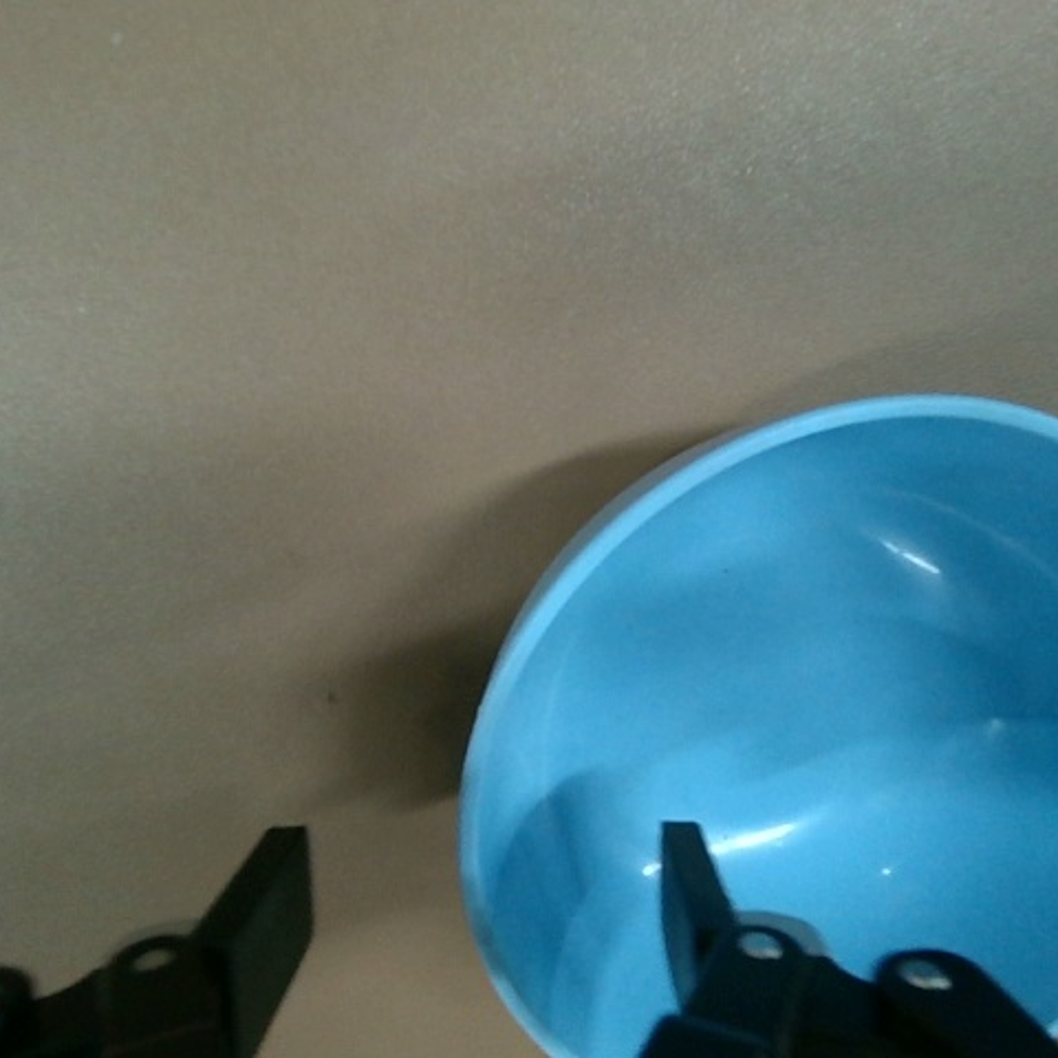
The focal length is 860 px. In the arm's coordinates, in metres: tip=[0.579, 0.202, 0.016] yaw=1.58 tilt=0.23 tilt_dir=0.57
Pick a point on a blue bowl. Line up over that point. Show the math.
Blue bowl: pixel (898, 640)
Where the gripper would land: (486, 861)
Gap right in the image ≈ 0.089 m
Gap up in the image ≈ 0.032 m
Image right, in the arm's axes = (cos(yaw), sin(yaw)) = (cos(1.58), sin(1.58)) = (-0.009, 1.000)
Image up, in the arm's axes = (-sin(yaw), cos(yaw)) = (-1.000, -0.009)
Move = gap right · image right + gap up · image up = 0.089 · (-0.009, 1.000) + 0.032 · (-1.000, -0.009) = (-0.033, 0.089) m
New position = tip + move = (0.579, 0.202) + (-0.033, 0.089) = (0.546, 0.291) m
Distance to move = √((-0.033)² + 0.089²) = 0.095 m
Already lined up (within 0.02 m)? 0.095 ≥ 0.02, so no
